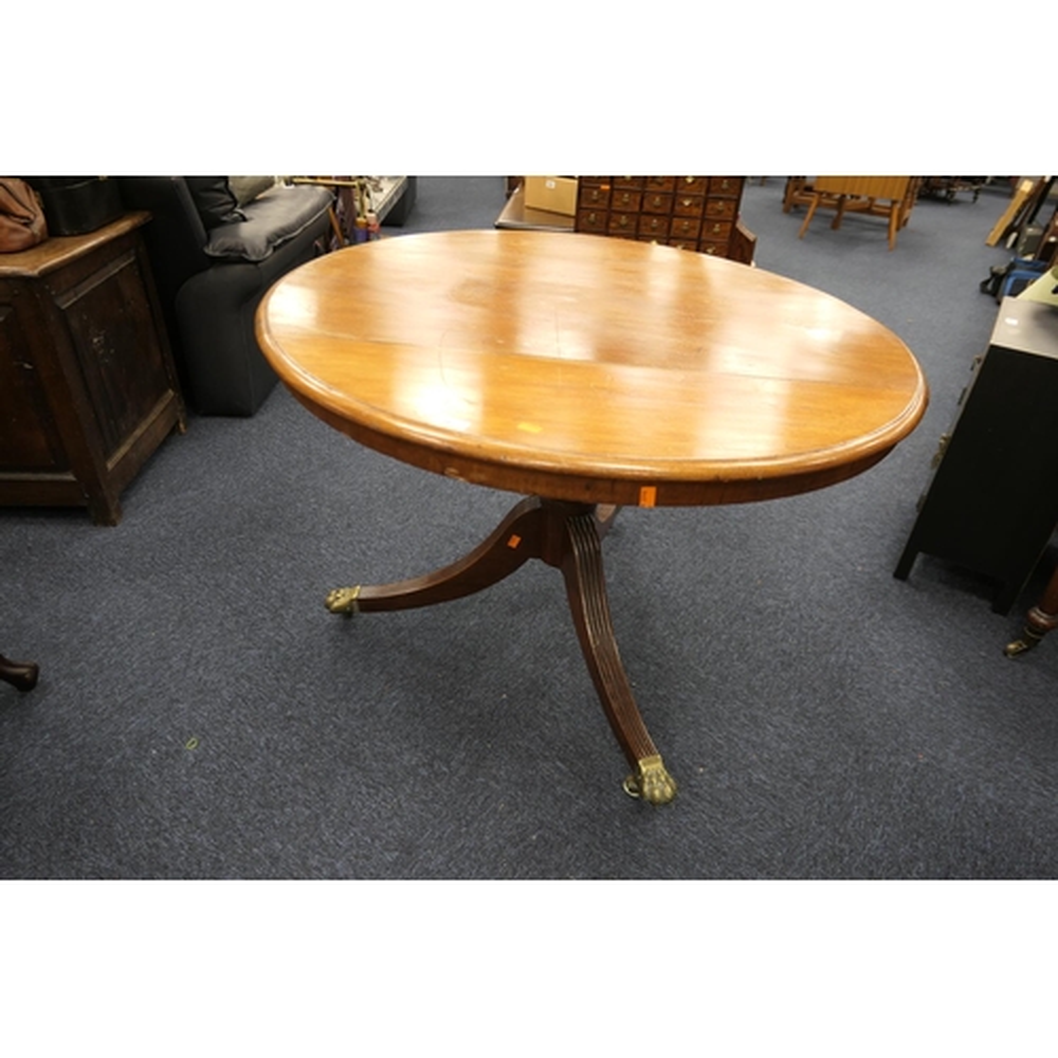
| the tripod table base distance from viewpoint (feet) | 5.6 |
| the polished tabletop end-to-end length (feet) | 3.4 |
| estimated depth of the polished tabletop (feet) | 4.4 |
